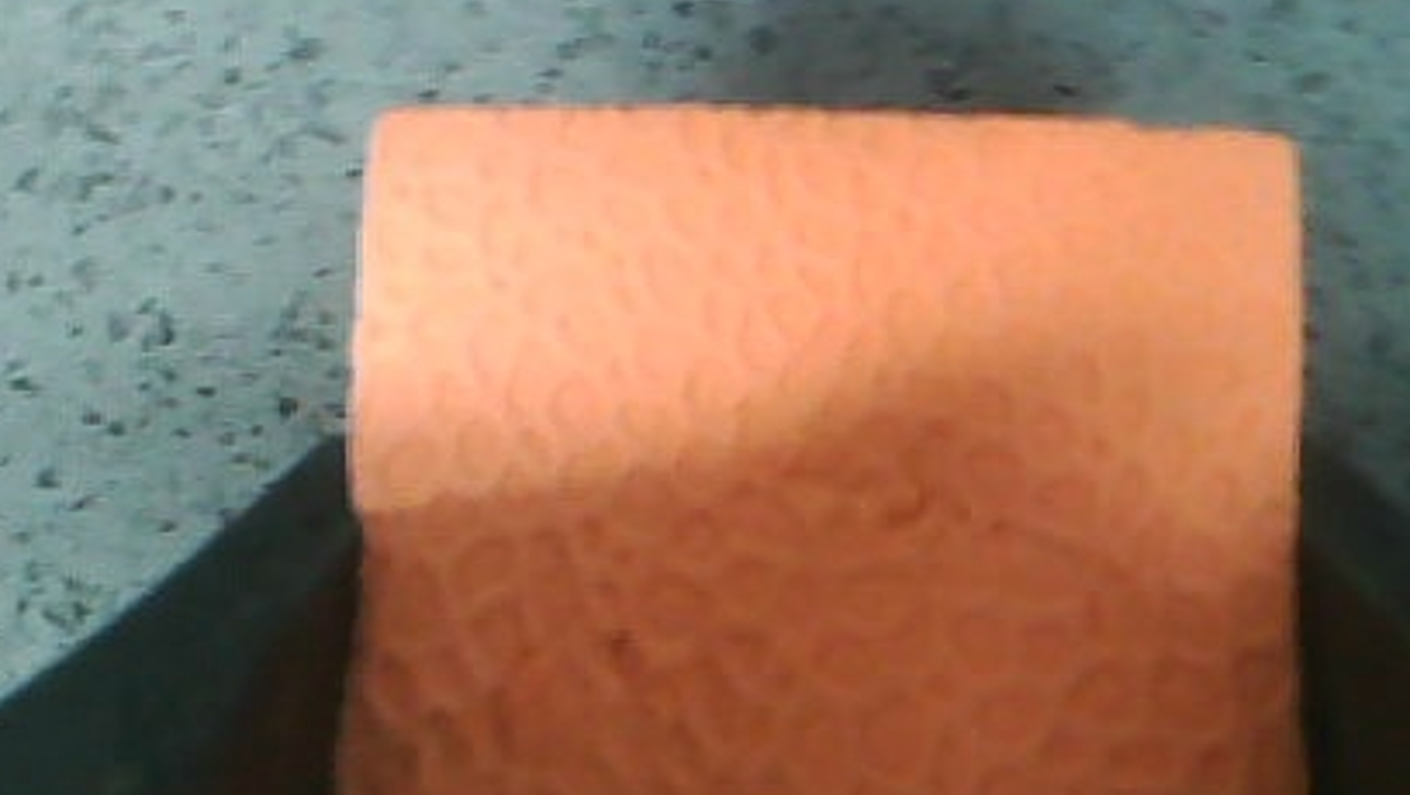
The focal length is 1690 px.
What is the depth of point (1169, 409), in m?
0.101
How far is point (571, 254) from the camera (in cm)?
10.4
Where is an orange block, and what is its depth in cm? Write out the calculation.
Position in the image: (824, 696)
Endpoints: (364, 584), (1290, 584)
Apparent span = 1290 - 364 = 926 px
True span ~ 5.4 cm
Distance from the camera = focal length * true span / apparent span = 1690 * 5.4 / 926 = 9.9 cm
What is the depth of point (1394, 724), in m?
0.086
